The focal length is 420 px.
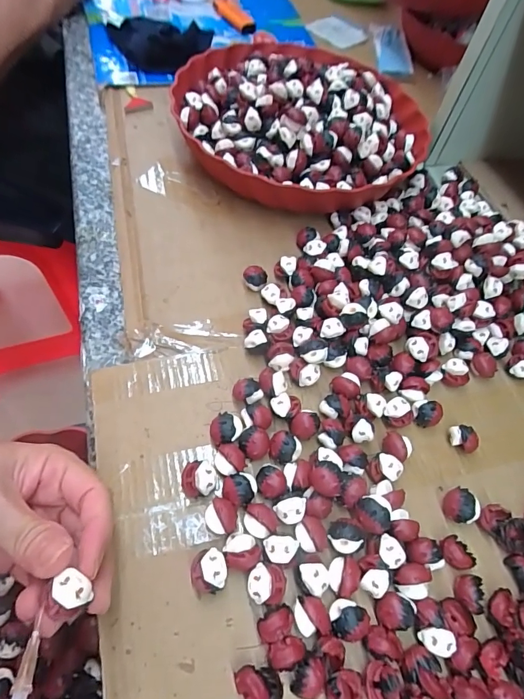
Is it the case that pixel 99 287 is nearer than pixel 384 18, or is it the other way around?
pixel 99 287

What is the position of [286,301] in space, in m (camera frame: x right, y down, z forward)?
(0.018, -0.036, 0.312)

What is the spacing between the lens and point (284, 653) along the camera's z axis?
21.0 centimetres

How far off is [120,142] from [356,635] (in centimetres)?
45.4

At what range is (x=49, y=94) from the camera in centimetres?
57.7

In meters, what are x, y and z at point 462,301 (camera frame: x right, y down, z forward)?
(0.149, -0.036, 0.310)

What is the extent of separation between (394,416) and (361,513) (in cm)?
7.1

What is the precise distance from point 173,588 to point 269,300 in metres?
0.200

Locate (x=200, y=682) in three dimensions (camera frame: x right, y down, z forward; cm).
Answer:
(-3.0, 16.3, 20.3)

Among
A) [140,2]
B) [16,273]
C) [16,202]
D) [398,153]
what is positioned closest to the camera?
[398,153]

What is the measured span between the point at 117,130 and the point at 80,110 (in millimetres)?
51

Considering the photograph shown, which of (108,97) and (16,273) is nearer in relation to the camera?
(108,97)

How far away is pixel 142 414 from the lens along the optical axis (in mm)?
271

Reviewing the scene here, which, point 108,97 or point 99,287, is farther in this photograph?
point 108,97

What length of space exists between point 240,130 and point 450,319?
9.47 inches

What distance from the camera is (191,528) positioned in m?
0.239

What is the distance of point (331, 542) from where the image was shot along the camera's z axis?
0.233 metres

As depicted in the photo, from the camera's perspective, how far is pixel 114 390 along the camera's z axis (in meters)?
0.274

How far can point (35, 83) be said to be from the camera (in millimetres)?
564

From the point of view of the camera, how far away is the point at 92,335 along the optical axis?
0.999ft

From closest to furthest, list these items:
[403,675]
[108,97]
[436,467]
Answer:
1. [403,675]
2. [436,467]
3. [108,97]

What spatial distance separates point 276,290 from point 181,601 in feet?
0.690

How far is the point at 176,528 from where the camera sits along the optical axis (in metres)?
0.239
